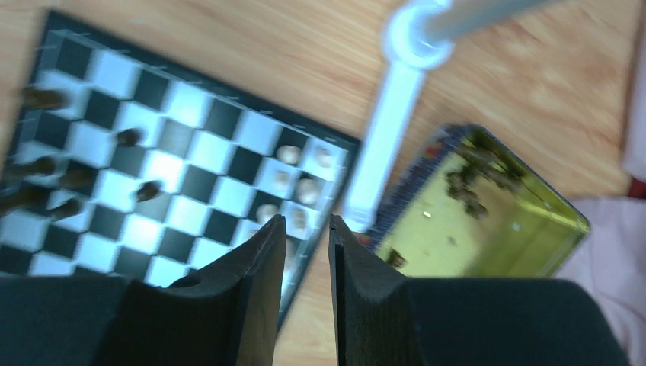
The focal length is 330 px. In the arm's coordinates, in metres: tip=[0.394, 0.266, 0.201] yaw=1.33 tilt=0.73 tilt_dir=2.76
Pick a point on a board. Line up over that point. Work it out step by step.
Board: at (216, 131)
Spot straight below the gripper: (293, 176)
Error right in the image ≈ -0.067 m
Error up in the image ≈ 0.042 m
Image right, in the arm's axes = (cos(yaw), sin(yaw)) = (cos(1.33), sin(1.33)) = (0.238, 0.971)
Image up, in the arm's axes = (-sin(yaw), cos(yaw)) = (-0.971, 0.238)
Move = error right · image right + error up · image up = -0.067 · (0.238, 0.971) + 0.042 · (-0.971, 0.238) = (-0.057, -0.055) m
New position = tip + move = (0.394, 0.266) + (-0.057, -0.055) = (0.337, 0.211) m
Length of the move = √((-0.057)² + (-0.055)²) = 0.079 m
Already lined up (within 0.02 m)? 0.079 ≥ 0.02, so no
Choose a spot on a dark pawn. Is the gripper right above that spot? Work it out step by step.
Dark pawn: at (68, 210)
Spot straight below the gripper: (293, 176)
Error right in the image ≈ -0.193 m
Error up in the image ≈ -0.024 m
Image right, in the arm's axes = (cos(yaw), sin(yaw)) = (cos(1.33), sin(1.33)) = (0.238, 0.971)
Image up, in the arm's axes = (-sin(yaw), cos(yaw)) = (-0.971, 0.238)
Move = error right · image right + error up · image up = -0.193 · (0.238, 0.971) + (-0.024) · (-0.971, 0.238) = (-0.023, -0.193) m
New position = tip + move = (0.394, 0.266) + (-0.023, -0.193) = (0.371, 0.073) m
Length of the move = √((-0.023)² + (-0.193)²) = 0.194 m
Lined up (within 0.02 m)? 0.194 ≥ 0.02, so no
